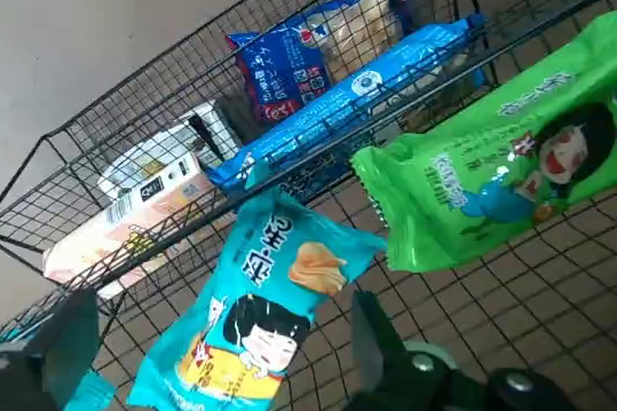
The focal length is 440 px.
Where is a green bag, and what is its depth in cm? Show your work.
Position in the image: (501, 163)
Edges: (480, 99), (547, 219)
Size in pixels = √((547 − 480)² + (219 − 99)²) = 137 px
Physical size ≈ 4.8 cm
Distance from the camera = focal length × physical size / size in pixels = 440 × 4.8 / 137 = 15.4 cm
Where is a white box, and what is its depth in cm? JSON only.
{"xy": [152, 180], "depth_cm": 35.3}
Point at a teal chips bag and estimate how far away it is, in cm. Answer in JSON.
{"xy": [251, 305], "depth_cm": 15.3}
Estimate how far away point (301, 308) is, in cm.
15.2
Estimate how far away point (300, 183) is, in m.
0.353
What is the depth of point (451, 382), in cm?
9.1
